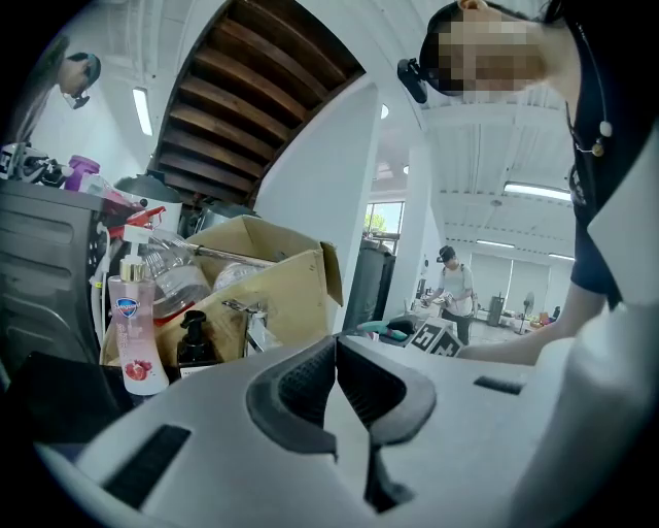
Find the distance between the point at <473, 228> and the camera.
Approx. 322.4 cm.
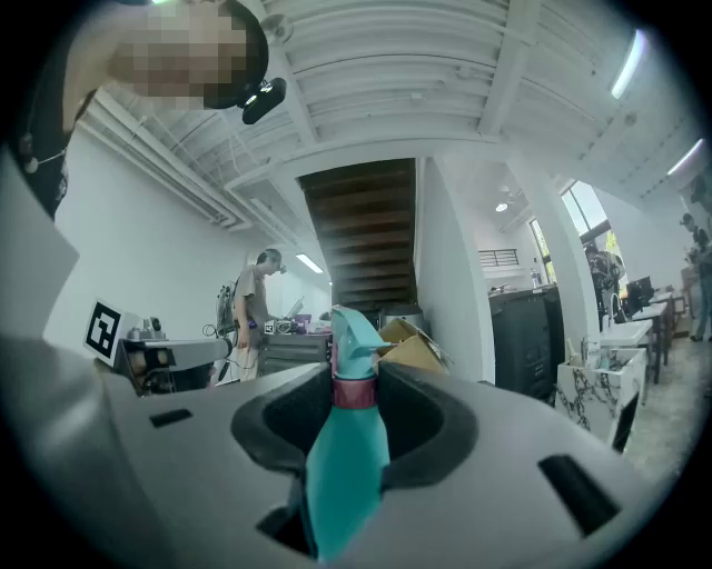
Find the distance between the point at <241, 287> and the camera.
Approx. 107.8 cm.
